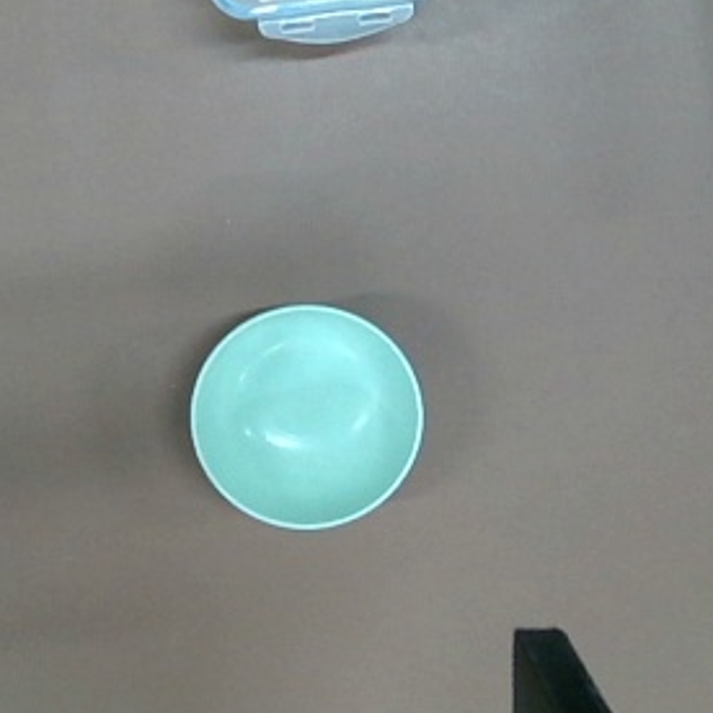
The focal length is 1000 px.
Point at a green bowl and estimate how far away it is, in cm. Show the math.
Pixel: (306, 396)
Endpoints: (192, 417), (422, 417)
Span in the image = 422 - 192 = 230 px
Physical span ≈ 13.7 cm
Depth = focal length * physical span / span in the image = 1000 * 13.7 / 230 = 59.6 cm
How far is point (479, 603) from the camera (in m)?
0.644
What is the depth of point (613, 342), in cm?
61.4
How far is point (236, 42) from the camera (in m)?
0.589
